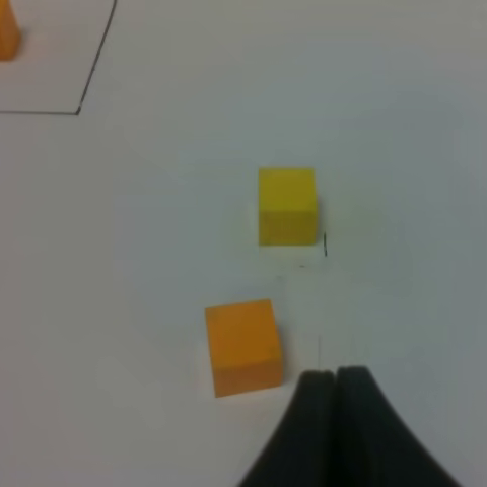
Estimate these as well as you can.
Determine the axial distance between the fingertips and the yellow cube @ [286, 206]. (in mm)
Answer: Estimated 301 millimeters.
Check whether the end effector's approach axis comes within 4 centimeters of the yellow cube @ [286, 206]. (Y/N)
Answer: N
